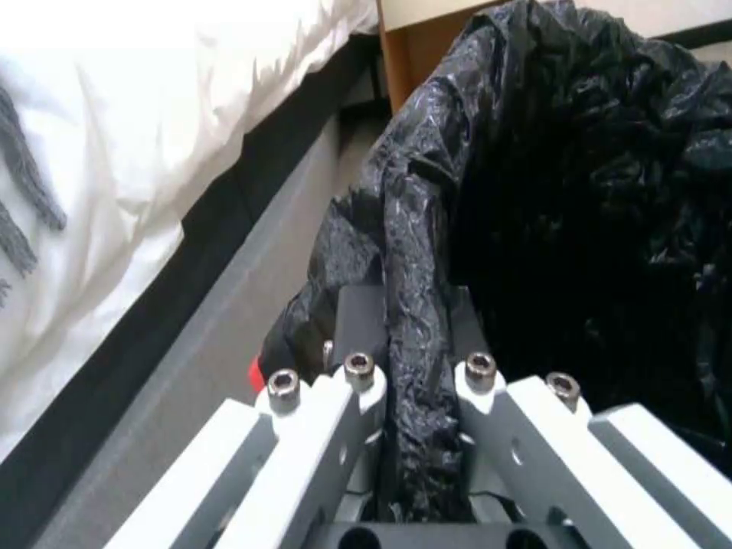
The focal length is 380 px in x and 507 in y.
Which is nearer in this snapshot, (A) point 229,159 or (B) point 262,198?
(A) point 229,159

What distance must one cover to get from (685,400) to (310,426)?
0.675ft

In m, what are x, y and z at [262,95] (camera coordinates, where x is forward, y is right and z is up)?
(0.561, -0.156, 0.202)

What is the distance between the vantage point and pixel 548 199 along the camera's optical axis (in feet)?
0.57

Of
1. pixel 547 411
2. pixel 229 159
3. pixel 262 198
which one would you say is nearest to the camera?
pixel 547 411

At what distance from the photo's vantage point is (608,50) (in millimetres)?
149

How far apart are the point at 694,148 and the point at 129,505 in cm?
51.3

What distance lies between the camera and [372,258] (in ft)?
0.43

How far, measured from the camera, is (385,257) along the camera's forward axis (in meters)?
0.11

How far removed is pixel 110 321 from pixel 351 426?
0.37 meters

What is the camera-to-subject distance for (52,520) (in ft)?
1.08

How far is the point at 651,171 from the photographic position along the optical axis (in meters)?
0.16

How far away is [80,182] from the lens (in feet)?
1.03

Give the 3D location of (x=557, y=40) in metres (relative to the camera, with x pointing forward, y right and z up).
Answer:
(0.142, 0.074, 0.068)

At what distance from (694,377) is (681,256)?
4.9 centimetres

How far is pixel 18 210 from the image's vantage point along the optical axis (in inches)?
10.75

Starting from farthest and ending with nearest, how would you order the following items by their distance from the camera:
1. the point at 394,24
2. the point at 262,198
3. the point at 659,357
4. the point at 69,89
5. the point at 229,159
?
1. the point at 394,24
2. the point at 262,198
3. the point at 229,159
4. the point at 69,89
5. the point at 659,357

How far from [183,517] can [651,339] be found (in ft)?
0.71

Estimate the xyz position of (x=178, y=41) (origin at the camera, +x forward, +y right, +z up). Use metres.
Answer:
(0.407, -0.206, 0.191)

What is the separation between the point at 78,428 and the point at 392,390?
0.39 meters

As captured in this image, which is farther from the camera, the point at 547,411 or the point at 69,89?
the point at 69,89

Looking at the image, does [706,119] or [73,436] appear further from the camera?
[73,436]

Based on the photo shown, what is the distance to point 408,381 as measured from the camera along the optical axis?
9.6 centimetres
